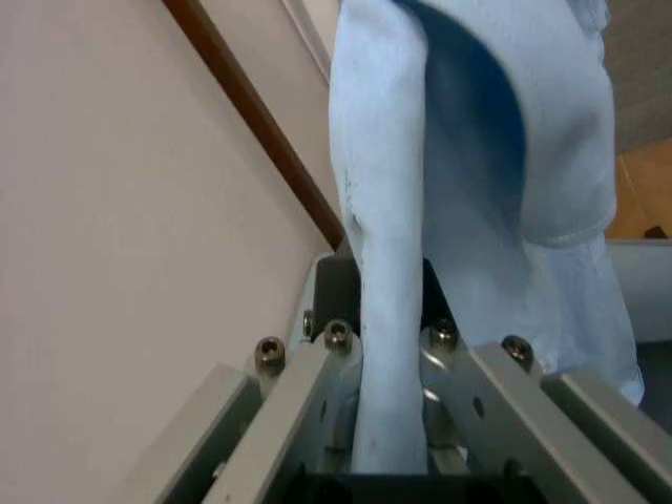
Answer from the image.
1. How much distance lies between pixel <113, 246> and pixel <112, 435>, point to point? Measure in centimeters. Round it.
I'd say 19 centimeters.
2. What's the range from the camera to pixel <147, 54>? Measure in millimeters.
About 590 millimeters from the camera.
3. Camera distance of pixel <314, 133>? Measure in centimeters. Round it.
It's 104 centimeters away.
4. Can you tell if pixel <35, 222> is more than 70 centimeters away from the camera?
No.
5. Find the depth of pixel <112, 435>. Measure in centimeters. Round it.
Pixel <112, 435> sits about 42 centimeters away.
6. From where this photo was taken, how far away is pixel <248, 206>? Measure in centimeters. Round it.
The depth is 69 centimeters.
